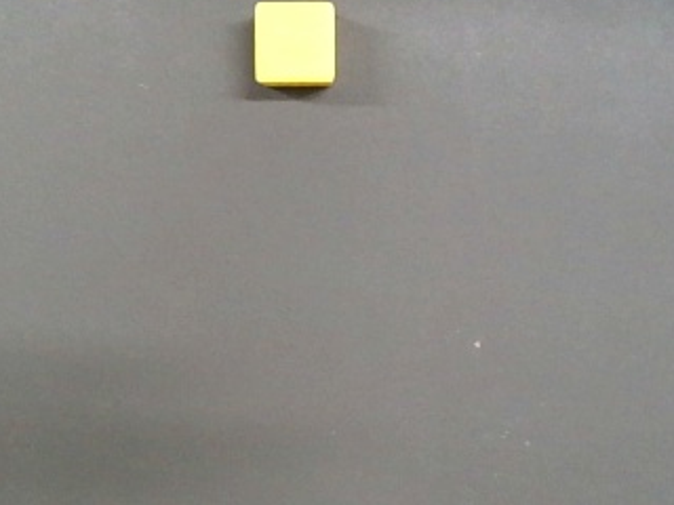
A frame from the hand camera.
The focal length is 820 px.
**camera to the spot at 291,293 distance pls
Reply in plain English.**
The camera depth at the spot at 291,293 is 23.2 in.

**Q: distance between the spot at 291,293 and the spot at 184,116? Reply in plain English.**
The estimated distance from the spot at 184,116 to the spot at 291,293 is 5.8 in.

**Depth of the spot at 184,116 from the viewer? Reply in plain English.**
From the viewpoint of this photo, the spot at 184,116 is 22.4 in away.

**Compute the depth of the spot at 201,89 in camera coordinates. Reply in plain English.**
The camera sees the spot at 201,89 at a depth of 22.3 in.

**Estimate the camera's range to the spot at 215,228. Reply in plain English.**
From the lens, the spot at 215,228 is about 22.9 in away.

